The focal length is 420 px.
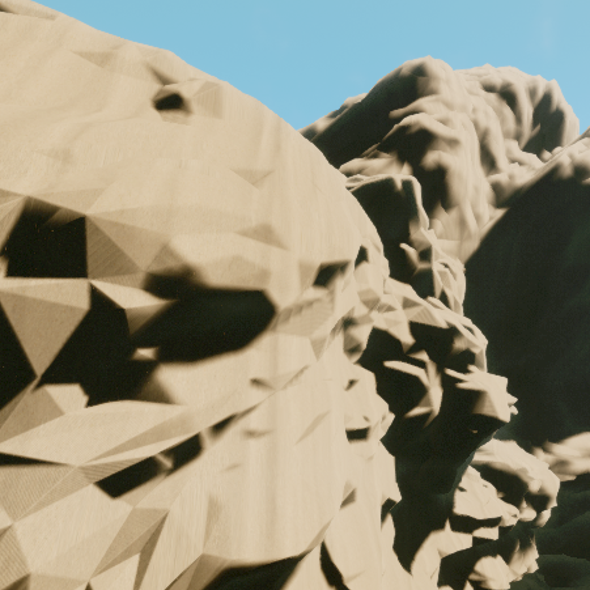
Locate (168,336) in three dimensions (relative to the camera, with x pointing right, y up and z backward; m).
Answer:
(-1.72, -0.57, -6.07)

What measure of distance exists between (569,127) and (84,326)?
38909 mm

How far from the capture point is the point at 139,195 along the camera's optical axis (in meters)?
5.59

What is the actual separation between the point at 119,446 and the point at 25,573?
133 cm

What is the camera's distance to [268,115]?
1042 cm

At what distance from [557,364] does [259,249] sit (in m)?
29.5

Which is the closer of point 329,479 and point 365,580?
point 329,479

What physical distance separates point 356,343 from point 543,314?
2066 centimetres

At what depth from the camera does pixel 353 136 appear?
2528cm

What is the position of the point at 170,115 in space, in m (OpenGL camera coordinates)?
(-2.48, 3.67, -8.80)

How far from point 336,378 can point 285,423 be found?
3688mm

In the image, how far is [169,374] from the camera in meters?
5.84

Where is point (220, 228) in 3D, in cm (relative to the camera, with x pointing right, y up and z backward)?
(-106, 99, -632)

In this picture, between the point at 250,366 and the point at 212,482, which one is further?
the point at 250,366

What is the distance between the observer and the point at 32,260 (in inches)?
199

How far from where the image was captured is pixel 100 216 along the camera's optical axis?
16.9 ft

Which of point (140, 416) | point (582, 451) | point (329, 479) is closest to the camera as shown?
point (140, 416)

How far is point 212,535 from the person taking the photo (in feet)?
18.1

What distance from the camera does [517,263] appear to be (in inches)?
1039

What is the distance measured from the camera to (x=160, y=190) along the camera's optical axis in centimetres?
582

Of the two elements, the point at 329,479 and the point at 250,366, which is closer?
the point at 250,366

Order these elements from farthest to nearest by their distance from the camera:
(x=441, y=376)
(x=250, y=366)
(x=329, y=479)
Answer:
(x=441, y=376) > (x=329, y=479) > (x=250, y=366)

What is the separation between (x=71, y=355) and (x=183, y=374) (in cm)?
135
